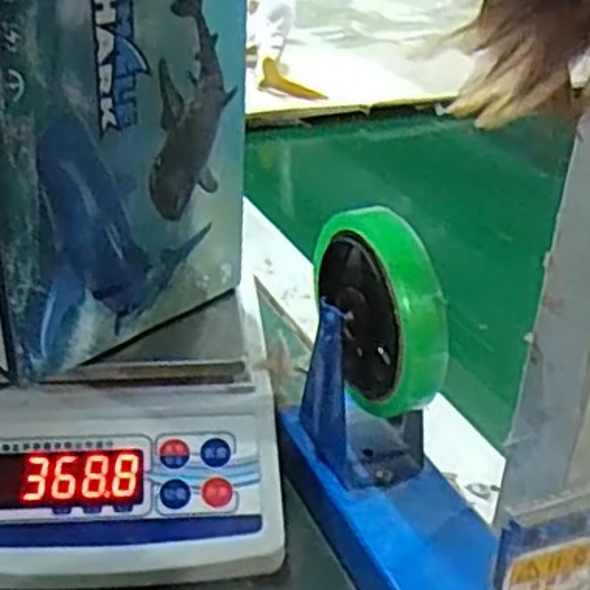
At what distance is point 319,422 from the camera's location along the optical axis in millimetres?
436

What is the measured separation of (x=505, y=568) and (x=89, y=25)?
26.0 centimetres

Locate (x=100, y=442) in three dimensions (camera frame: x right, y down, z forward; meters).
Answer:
(-0.094, 0.071, 0.422)

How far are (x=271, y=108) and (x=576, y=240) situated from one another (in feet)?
2.320

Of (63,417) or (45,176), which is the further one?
(63,417)

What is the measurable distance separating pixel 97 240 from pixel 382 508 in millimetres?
182

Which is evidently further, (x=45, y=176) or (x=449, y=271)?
(x=449, y=271)

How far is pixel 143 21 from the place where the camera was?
0.379 metres

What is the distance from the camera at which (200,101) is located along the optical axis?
0.425 m

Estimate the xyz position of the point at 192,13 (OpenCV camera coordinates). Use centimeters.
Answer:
(-4.6, -12.5, 40.1)

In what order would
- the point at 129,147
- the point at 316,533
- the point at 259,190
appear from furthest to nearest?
the point at 259,190 > the point at 316,533 > the point at 129,147

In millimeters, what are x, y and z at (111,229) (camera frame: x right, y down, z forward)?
(-85, -30, 410)

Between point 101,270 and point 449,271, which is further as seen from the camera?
point 449,271

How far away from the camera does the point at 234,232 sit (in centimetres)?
48.7

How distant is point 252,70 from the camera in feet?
3.376

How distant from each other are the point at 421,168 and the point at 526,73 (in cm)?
80.3

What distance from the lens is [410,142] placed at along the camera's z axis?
1.051m

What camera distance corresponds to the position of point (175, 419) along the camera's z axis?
430 millimetres

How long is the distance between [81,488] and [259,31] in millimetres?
768

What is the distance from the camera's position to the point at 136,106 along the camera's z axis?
0.395 m

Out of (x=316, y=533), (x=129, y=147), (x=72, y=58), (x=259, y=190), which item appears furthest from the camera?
(x=259, y=190)

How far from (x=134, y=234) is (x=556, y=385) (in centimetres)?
20.3

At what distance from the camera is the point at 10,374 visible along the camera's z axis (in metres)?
0.413
